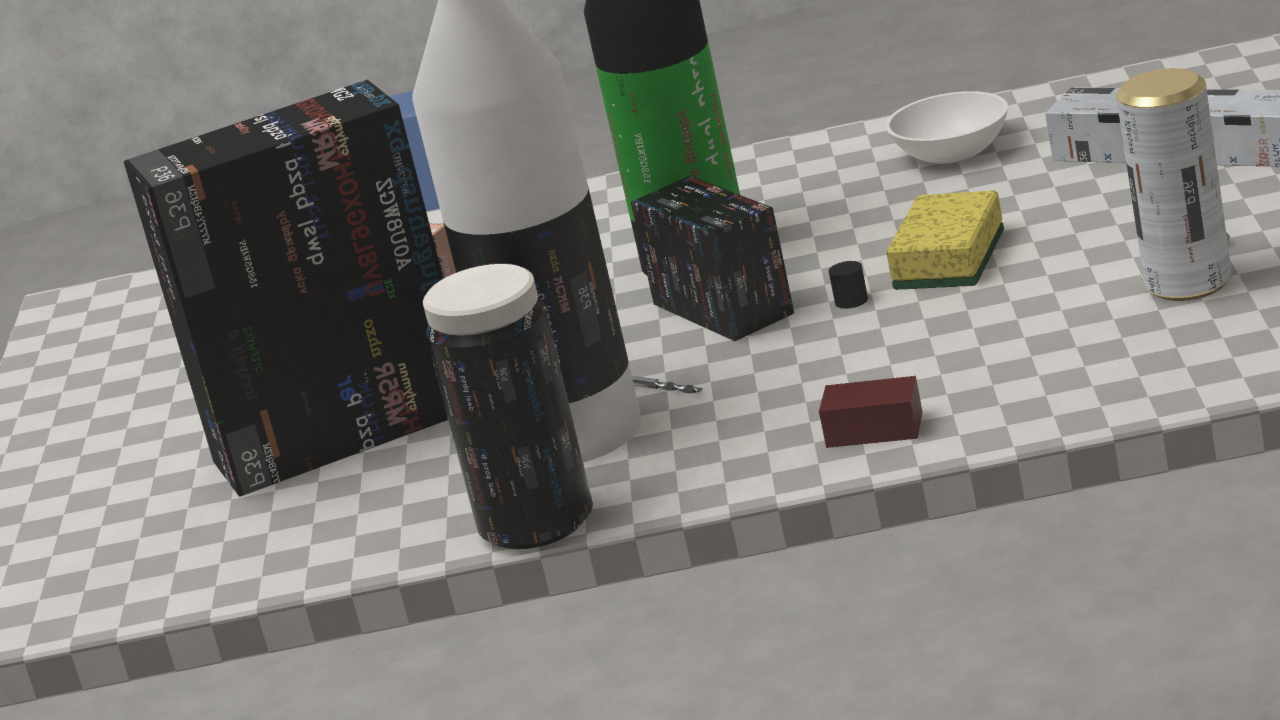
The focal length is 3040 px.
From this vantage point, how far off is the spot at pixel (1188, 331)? That's 1.81 metres.
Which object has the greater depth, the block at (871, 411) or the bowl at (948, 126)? Looks like the bowl.
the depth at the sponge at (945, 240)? About 1.93 metres.
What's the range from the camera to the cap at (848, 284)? About 1.93 metres.
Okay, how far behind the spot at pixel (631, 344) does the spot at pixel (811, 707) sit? 0.89 metres behind.
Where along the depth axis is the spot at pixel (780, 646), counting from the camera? The depth is 2.95 metres.
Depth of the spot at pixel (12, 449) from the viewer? Roughly 2.01 metres from the viewpoint.
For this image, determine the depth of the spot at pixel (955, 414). 1.77 metres or so.
